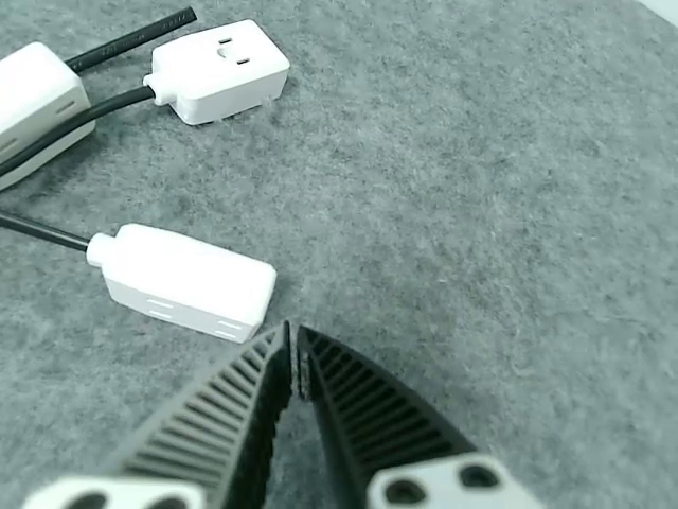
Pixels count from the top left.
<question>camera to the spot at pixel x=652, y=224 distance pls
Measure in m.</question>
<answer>I'd estimate 0.268 m.</answer>
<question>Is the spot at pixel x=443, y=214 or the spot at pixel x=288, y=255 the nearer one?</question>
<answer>The spot at pixel x=288, y=255 is nearer the lens.</answer>
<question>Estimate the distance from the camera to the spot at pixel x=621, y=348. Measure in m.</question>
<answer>It's 0.226 m away.</answer>
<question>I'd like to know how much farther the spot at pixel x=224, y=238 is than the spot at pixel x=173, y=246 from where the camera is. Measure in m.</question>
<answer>About 0.038 m.</answer>
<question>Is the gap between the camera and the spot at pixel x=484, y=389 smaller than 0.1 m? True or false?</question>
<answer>false</answer>
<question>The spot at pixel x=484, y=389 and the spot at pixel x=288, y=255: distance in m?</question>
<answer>It's about 0.097 m.</answer>
